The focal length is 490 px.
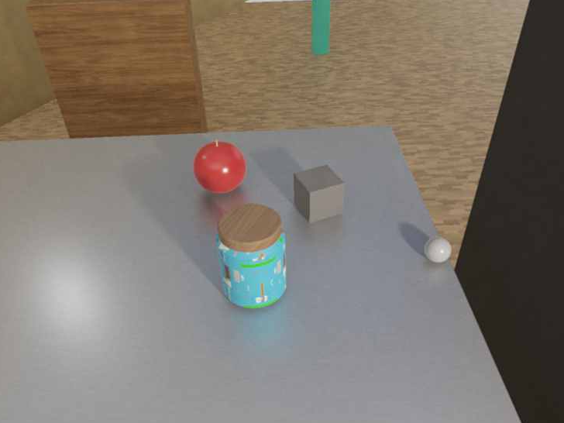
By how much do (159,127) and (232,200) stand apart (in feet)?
4.629

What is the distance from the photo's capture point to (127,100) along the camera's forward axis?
6.494 ft

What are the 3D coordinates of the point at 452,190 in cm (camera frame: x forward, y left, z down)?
(218.9, -76.0, -9.5)

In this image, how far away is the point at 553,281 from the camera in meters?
0.774

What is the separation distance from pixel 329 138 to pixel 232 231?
0.421 m

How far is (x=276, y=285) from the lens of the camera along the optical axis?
0.577 metres

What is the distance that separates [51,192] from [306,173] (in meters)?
0.415

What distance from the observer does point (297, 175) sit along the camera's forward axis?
0.713m

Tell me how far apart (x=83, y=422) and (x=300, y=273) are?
11.69 inches

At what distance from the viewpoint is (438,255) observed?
62.4cm

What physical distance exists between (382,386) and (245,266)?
0.190m

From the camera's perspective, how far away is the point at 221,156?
729 millimetres

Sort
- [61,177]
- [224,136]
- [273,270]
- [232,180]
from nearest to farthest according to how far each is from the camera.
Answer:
[273,270]
[232,180]
[61,177]
[224,136]

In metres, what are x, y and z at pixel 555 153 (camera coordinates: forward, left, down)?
(0.755, -0.421, -0.090)

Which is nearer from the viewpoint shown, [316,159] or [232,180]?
[232,180]

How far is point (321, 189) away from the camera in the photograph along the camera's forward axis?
26.95 inches

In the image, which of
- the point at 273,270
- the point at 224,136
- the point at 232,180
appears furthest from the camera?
the point at 224,136

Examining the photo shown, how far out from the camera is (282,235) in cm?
55.9

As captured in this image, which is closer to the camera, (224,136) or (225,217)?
(225,217)

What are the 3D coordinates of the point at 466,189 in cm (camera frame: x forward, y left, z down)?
(219.1, -82.6, -9.9)

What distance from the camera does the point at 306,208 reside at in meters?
0.709

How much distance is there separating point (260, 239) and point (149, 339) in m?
0.176
